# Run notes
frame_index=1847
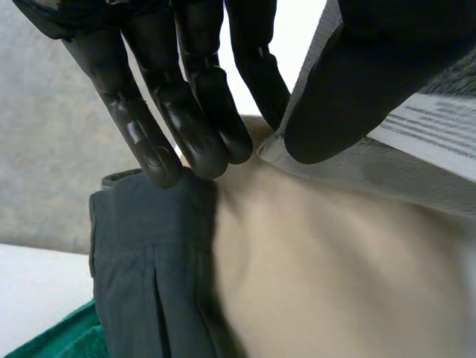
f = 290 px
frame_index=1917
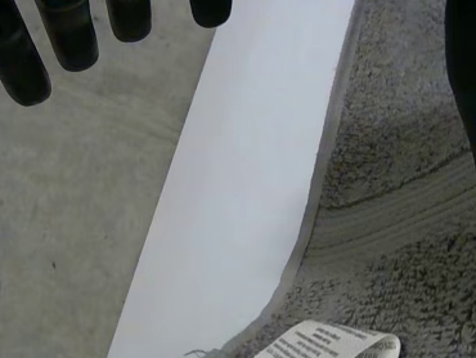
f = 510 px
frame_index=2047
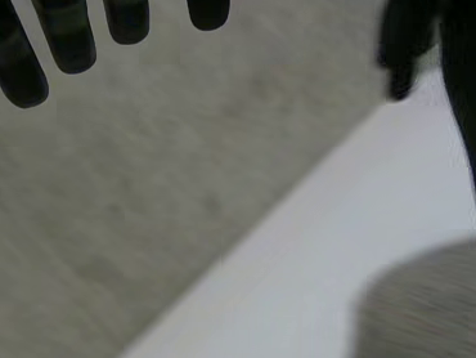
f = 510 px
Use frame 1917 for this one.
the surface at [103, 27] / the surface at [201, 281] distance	382 millimeters
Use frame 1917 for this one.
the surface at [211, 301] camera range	391 millimeters
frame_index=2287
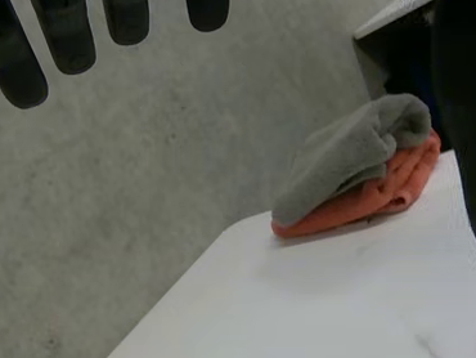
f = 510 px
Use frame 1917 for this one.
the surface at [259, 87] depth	468 millimeters
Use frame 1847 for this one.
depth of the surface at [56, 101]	530 millimeters
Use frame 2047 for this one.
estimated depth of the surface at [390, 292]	369 millimeters
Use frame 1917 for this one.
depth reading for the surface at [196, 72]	698 millimeters
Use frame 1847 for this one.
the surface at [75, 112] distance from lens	547 millimeters
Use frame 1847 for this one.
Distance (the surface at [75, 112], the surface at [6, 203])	214 millimeters
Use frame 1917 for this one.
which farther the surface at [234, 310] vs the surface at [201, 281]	The surface at [201, 281]
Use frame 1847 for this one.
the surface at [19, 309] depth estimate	493 millimeters
